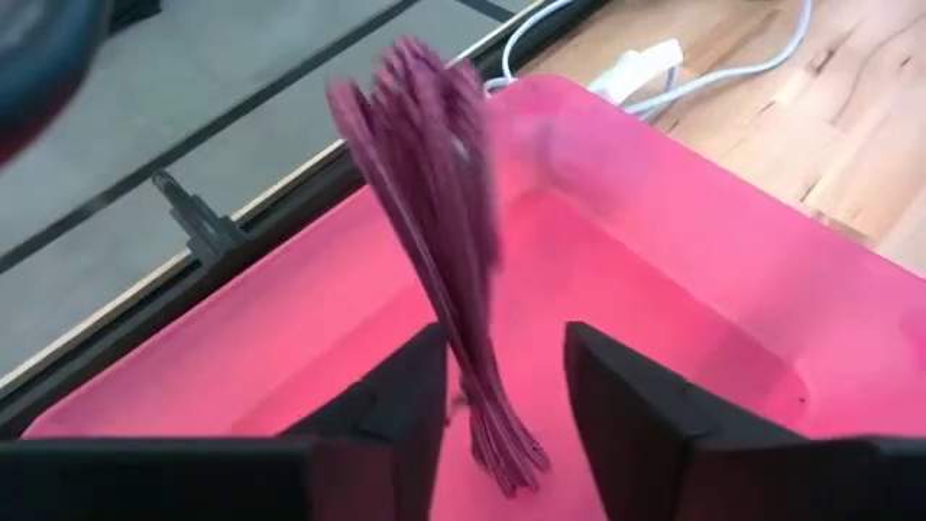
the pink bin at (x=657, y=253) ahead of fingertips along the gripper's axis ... 0.126 metres
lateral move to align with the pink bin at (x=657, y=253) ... right: 0.085 metres
